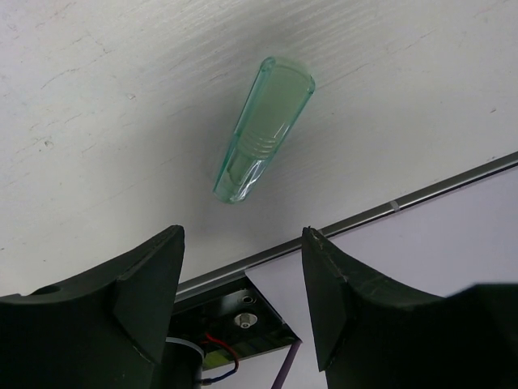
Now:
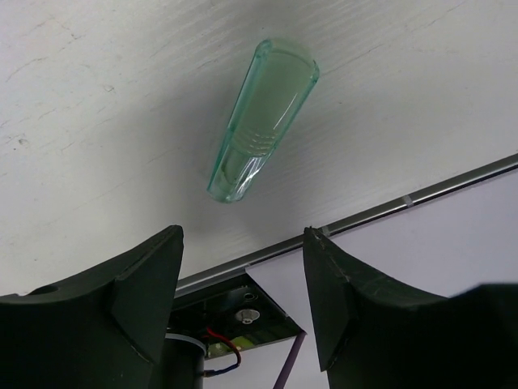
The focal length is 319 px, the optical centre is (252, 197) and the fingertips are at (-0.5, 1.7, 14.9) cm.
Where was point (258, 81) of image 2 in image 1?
[263, 91]
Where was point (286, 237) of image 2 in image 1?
[284, 240]
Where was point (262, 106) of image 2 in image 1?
[266, 113]
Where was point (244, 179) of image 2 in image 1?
[248, 181]
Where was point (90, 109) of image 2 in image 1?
[112, 115]
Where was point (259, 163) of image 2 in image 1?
[261, 166]
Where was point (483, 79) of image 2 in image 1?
[455, 96]
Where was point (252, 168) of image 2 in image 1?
[256, 171]
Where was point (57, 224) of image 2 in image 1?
[69, 224]
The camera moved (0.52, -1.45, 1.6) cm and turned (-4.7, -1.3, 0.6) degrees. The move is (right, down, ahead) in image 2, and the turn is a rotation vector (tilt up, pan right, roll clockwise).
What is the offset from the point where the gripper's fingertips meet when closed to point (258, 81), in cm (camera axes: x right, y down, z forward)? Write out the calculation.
In image 1: (263, 91)
Lens distortion: small
Without the rotation = (263, 91) rotated by (4.7, 1.3, -0.6) degrees = (269, 61)
Disparity in y = 61 - 81 = -20 px
Pixels from centre = 61 - 197 = -136 px
Depth = (focal length * move down - pixels from centre * move ahead) / disparity = (319 * (-1.45) - (-136) * 1.6) / (-20) = (-462.55 - (-217.6)) / (-20) = -244.95 / (-20) = 12.2 cm
Right of the camera = (x - centre x) * depth / focal length = (258 - 252) * 12.2 / 319 = 0.2 cm
Down from the camera = (y - centre y) * depth / focal length = (81 - 197) * 12.2 / 319 = -4.4 cm
Offset = (right, down, depth) - fingertips = (0.2, -4.4, 12.2) - (-0.5, 1.7, 14.9) = (0.7, -6.1, -2.7) cm
Between the fingers? no
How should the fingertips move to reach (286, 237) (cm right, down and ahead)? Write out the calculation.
In image 1: (284, 240)
Lens distortion: small
Without the rotation = (284, 240) rotated by (4.7, 1.3, -0.6) degrees = (291, 213)
Disparity in y = 213 - 237 = -24 px
Pixels from centre = 213 - 197 = 16 px
Depth = (focal length * move down - pixels from centre * move ahead) / disparity = (319 * (-1.45) - 16 * 1.6) / (-24) = (-462.55 - 25.6) / (-24) = -488.15 / (-24) = 20.3 cm
Right of the camera = (x - centre x) * depth / focal length = (286 - 252) * 20.3 / 319 = 2.2 cm
Down from the camera = (y - centre y) * depth / focal length = (237 - 197) * 20.3 / 319 = 2.5 cm
Offset = (right, down, depth) - fingertips = (2.2, 2.5, 20.3) - (-0.5, 1.7, 14.9) = (2.7, 0.8, 5.4) cm
Between the fingers? no
